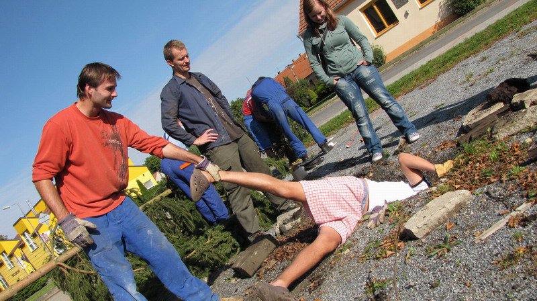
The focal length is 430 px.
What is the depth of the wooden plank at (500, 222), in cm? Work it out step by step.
Opposite edges: (474, 242), (531, 202)
True size: about 44.2 cm
Apparent size = sqrt((531 - 474)^2 + (242 - 202)^2) = 70 px
Depth = focal length * true size / apparent size = 430 * 44.2 / 70 = 271.5 cm
